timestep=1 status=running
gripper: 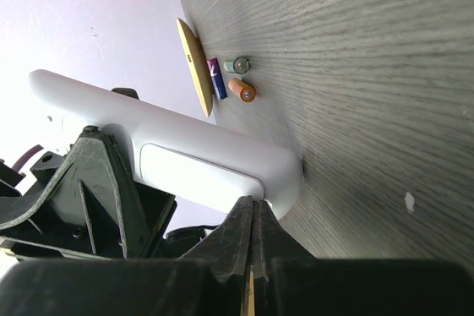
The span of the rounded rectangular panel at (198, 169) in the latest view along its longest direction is 50 mm.
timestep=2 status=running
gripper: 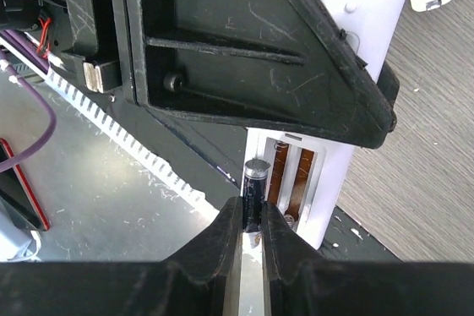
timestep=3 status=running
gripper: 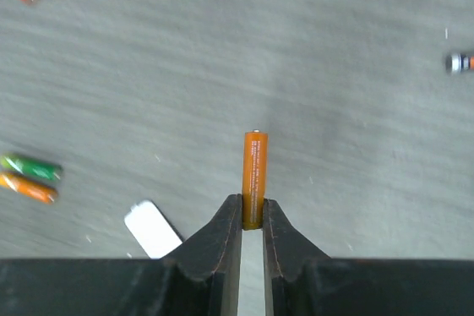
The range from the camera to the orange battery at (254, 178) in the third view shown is 144 mm.
